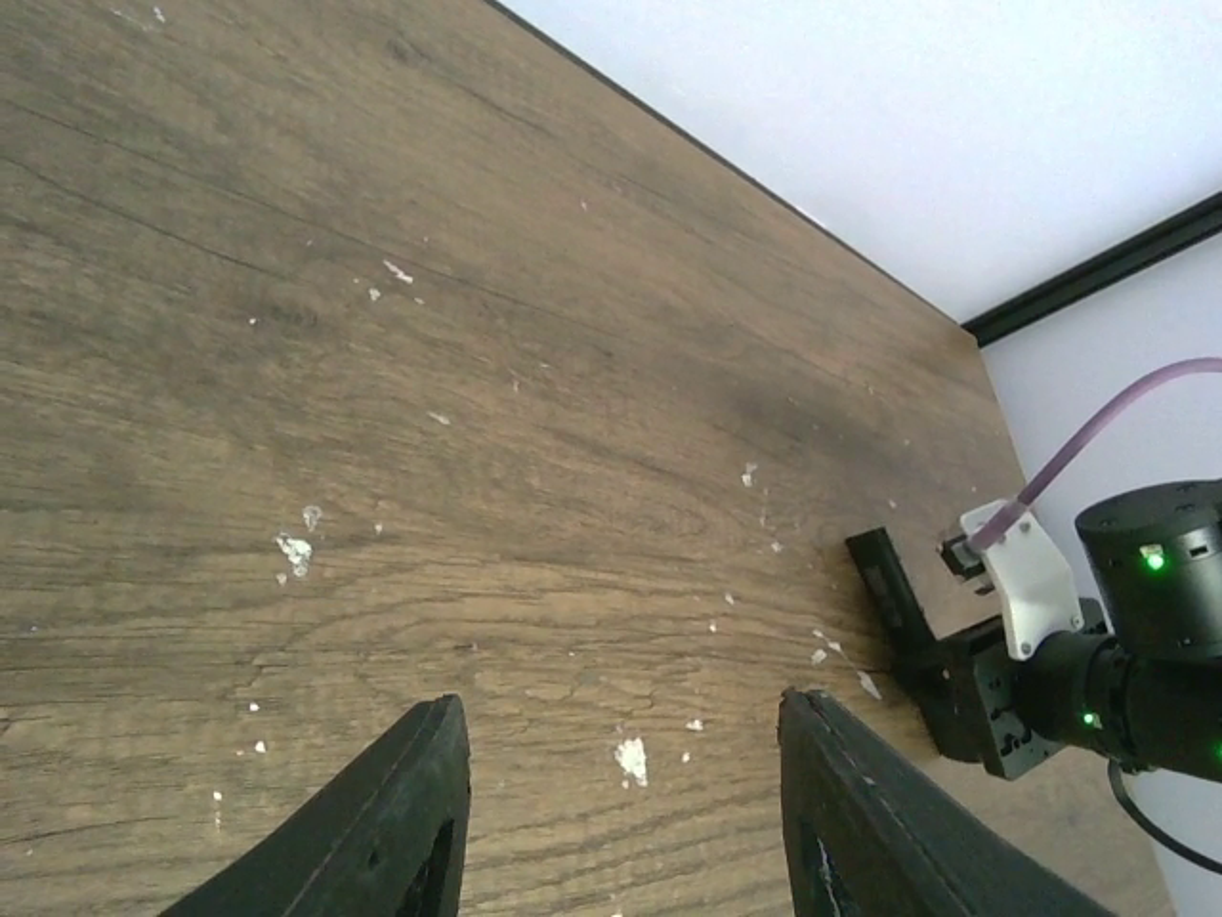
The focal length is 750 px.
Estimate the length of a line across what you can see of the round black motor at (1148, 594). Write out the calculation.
Actual size ≈ 7.5 cm
Opposite edges: (1148, 488), (1148, 658)
Size in pixels = 658 - 488 = 170 px
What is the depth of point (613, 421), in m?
0.392
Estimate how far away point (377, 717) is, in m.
0.252
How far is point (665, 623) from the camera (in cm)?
36.0
